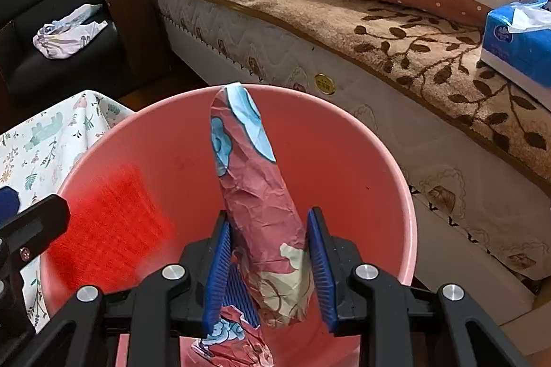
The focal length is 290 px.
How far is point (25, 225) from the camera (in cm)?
8.2
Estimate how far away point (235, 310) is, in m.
0.278
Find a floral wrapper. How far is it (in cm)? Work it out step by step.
Location: (267, 226)
Endpoints: (227, 211), (291, 197)
Size in pixels = √((291 − 227)² + (211 − 197)²) = 66 px
Real size ≈ 2.5 cm
Depth = focal length × real size ÷ size in pixels = 290 × 2.5 ÷ 66 = 11.0 cm
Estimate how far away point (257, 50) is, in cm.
58.7
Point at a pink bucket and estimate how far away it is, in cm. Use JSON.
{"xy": [335, 166], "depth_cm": 20.6}
